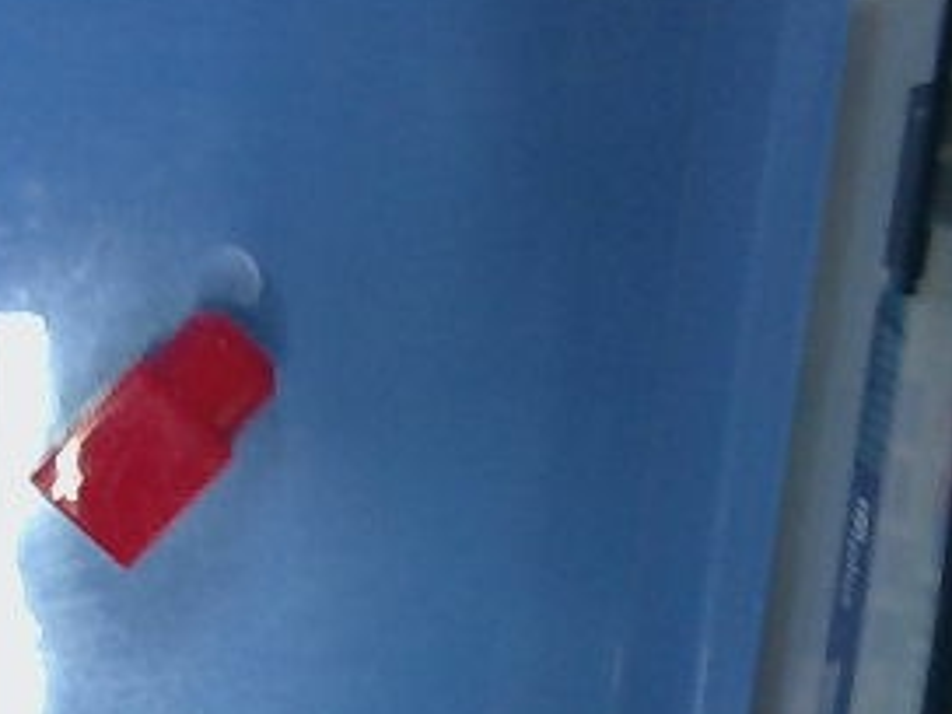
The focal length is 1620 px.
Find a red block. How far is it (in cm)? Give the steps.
Position in the image: (141, 453)
Edges: (77, 522), (251, 340)
Size in pixels = √((251 - 77)² + (522 - 340)²) = 252 px
Actual size ≈ 5.4 cm
Distance from the camera = focal length × actual size / size in pixels = 1620 × 5.4 / 252 = 34.7 cm
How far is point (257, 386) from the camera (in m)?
0.351
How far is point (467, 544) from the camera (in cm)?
36.3
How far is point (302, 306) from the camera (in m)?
0.352
